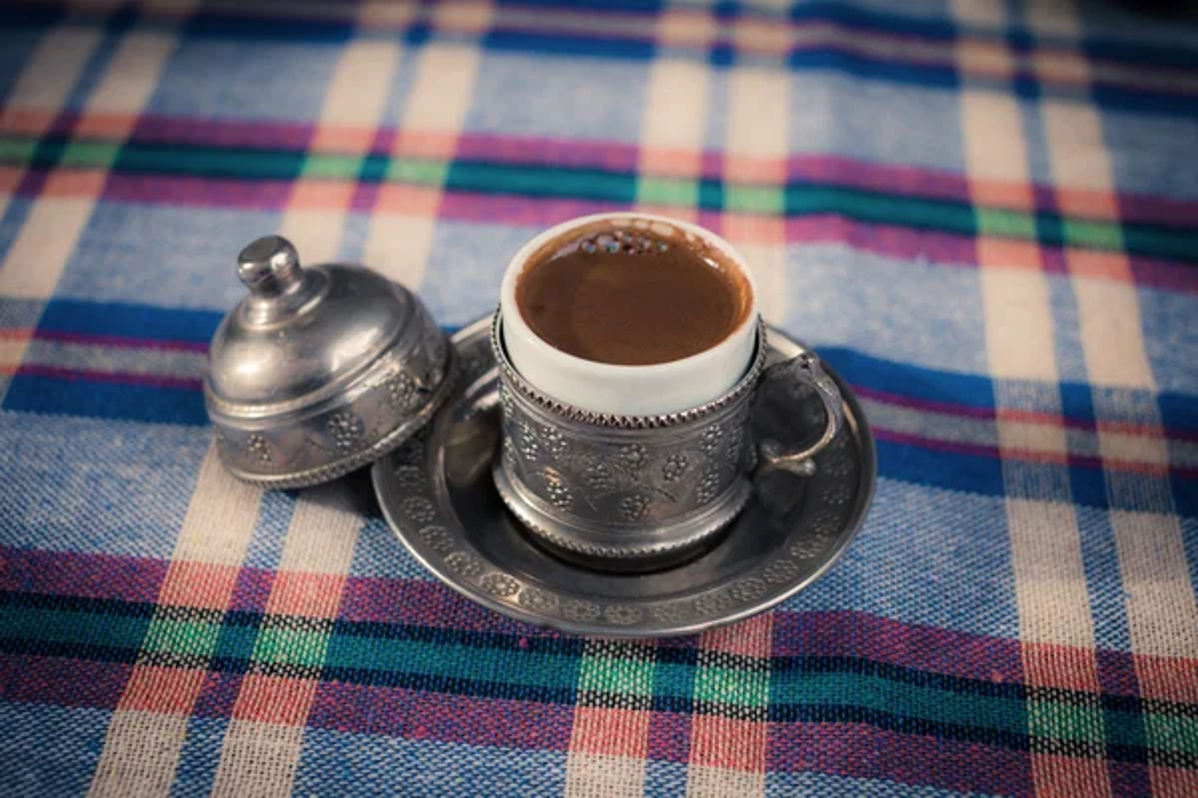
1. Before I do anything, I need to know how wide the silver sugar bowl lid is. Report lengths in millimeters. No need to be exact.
The silver sugar bowl lid has a width of 60 mm.
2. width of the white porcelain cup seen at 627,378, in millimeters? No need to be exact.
Measured across, the white porcelain cup seen at 627,378 comes to 55 mm.
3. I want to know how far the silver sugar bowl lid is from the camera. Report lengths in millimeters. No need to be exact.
Measured from the camera, the silver sugar bowl lid is 377 mm away.
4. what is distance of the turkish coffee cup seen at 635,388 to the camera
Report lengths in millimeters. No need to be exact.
The turkish coffee cup seen at 635,388 lies at roughly 343 mm from the camera.
